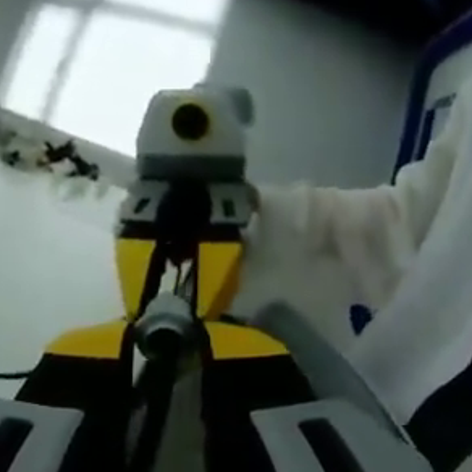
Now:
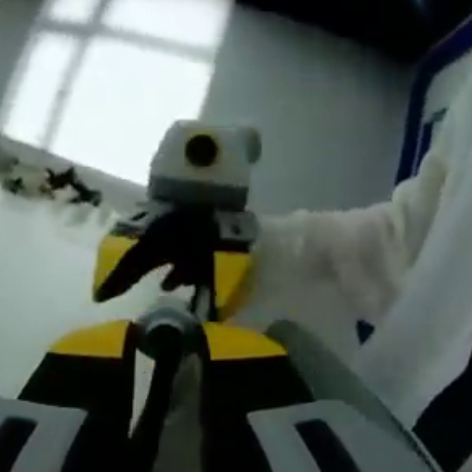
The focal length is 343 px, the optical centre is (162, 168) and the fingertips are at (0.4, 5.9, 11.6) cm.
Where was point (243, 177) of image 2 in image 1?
[242, 146]
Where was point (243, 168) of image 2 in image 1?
[242, 138]
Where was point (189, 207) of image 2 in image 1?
[184, 178]
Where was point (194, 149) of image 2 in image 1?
[182, 121]
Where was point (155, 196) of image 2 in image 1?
[145, 175]
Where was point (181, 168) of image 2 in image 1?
[170, 142]
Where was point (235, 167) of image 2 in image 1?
[227, 137]
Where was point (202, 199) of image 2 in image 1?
[194, 173]
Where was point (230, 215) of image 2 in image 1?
[224, 190]
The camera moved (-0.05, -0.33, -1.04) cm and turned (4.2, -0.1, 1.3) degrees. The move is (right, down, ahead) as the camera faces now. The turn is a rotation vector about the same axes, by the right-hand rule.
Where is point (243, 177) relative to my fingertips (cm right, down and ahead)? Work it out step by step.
Same point in image 1: (242, 146)
Lens distortion: small
Corrected for the turn = (242, 146) rotated by (-4.2, 0.1, -1.3) degrees = (242, 169)
Shift in y = 169 − 177 = -8 px, too small to triangulate
Depth ≈ 24.8 cm
Right of the camera = (x − centre x) × depth ÷ focal length = (243 − 162) × 24.8 ÷ 343 = 5.9 cm
Down from the camera = (y − centre y) × depth ÷ focal length = (177 − 168) × 24.8 ÷ 343 = 0.7 cm
From the fingertips = (right, down, depth) − fingertips = (5.9, 0.7, 24.8) − (0.4, 5.9, 11.6) = (5.5, -5.2, 13.2) cm
Between the fingers? no
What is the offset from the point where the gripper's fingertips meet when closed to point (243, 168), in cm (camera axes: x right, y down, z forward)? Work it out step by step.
Same point in image 1: (242, 138)
Lens distortion: small
Corrected for the turn = (242, 138) rotated by (-4.2, 0.1, -1.3) degrees = (242, 161)
Shift in y = 161 − 168 = -7 px, too small to triangulate
Depth ≈ 24.9 cm
Right of the camera = (x − centre x) × depth ÷ focal length = (243 − 162) × 24.9 ÷ 343 = 5.9 cm
Down from the camera = (y − centre y) × depth ÷ focal length = (168 − 168) × 24.9 ÷ 343 = 0.0 cm
From the fingertips = (right, down, depth) − fingertips = (5.9, 0.0, 24.9) − (0.4, 5.9, 11.6) = (5.5, -5.9, 13.3) cm
Between the fingers? no
